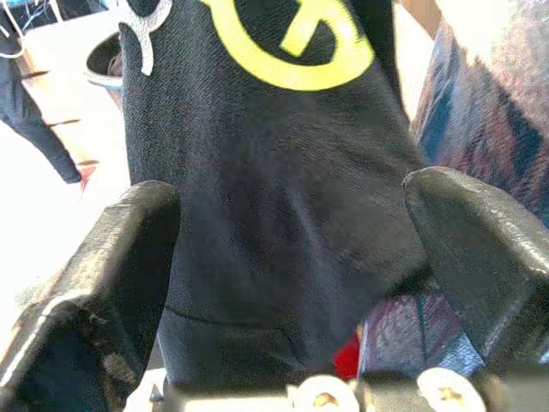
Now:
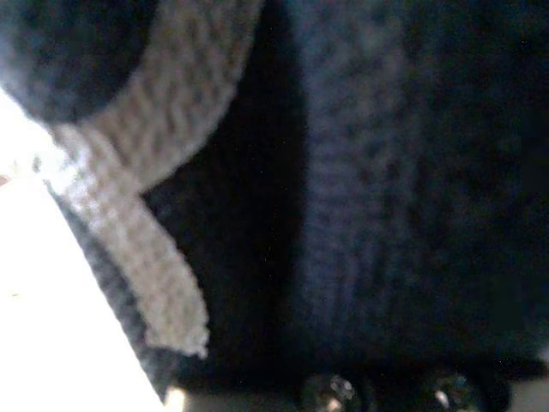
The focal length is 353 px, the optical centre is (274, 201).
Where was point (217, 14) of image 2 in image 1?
out of view
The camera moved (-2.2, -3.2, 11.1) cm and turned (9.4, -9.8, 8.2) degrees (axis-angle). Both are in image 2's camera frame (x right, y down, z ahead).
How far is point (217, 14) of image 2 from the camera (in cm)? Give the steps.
In image 1: out of view, so can't triangulate
Depth ≈ 5.8 cm
